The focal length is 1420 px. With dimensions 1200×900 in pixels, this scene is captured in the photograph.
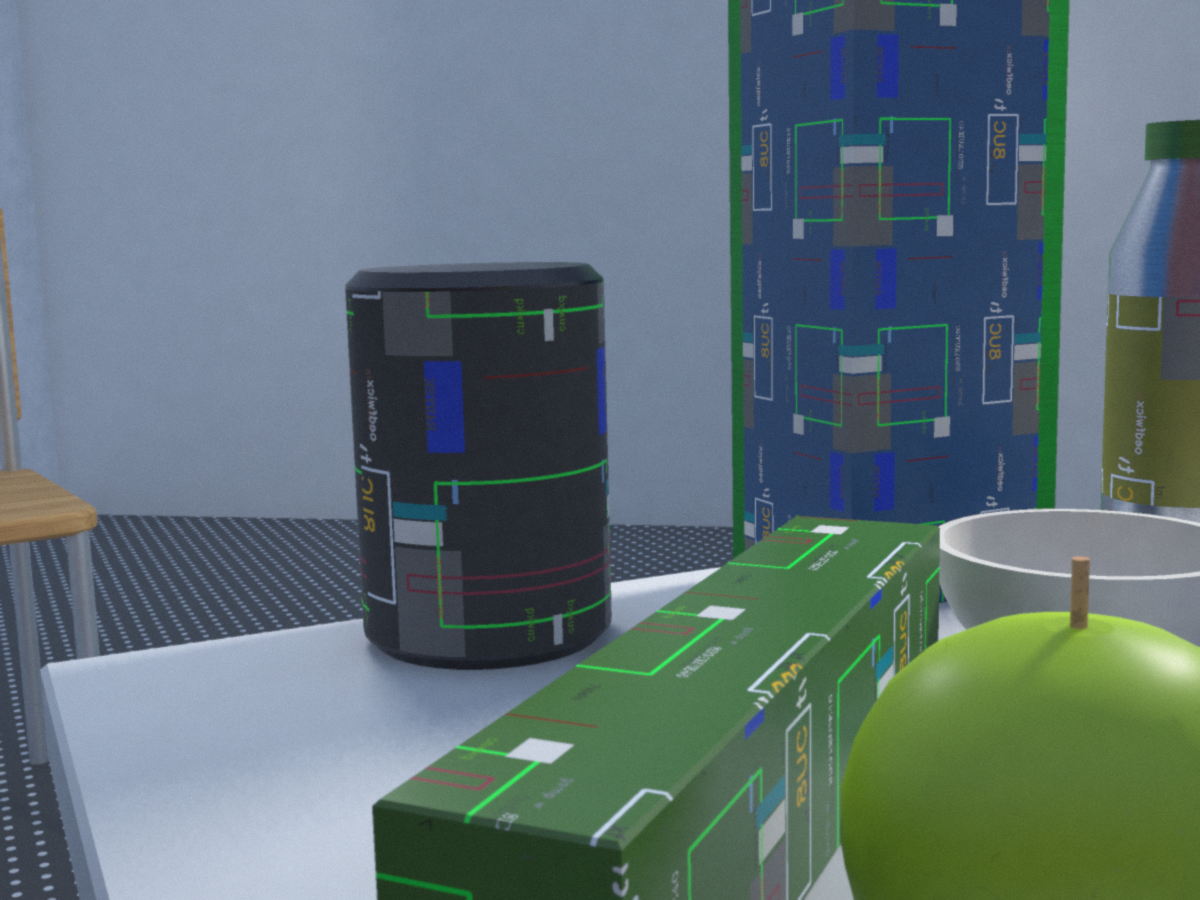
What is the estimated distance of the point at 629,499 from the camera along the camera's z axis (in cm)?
376.9

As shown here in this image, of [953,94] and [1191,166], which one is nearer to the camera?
[953,94]

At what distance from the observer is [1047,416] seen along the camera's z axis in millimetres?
1943

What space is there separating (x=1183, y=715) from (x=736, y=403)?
169.8cm

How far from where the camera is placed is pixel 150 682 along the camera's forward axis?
39.2cm

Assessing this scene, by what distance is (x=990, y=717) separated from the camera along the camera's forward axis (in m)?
0.19

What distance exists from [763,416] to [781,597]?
185 mm

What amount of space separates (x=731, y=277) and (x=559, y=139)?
1.89m

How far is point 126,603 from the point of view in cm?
312.1

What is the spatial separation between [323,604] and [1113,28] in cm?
225.3

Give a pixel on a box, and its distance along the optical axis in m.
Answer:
[681, 738], 0.216 m

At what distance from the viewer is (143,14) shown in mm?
3813

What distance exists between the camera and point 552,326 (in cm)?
38.4

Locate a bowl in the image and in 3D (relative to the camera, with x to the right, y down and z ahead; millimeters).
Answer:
(1054, 551), at (132, 30, 415)

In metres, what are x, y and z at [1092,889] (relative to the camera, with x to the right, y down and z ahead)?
(0.062, 0.056, 0.180)

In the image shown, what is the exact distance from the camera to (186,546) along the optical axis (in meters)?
3.66

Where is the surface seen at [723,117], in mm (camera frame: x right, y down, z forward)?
(308, -830, 3557)

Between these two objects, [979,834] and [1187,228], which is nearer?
[979,834]

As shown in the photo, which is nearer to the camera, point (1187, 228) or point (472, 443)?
point (472, 443)
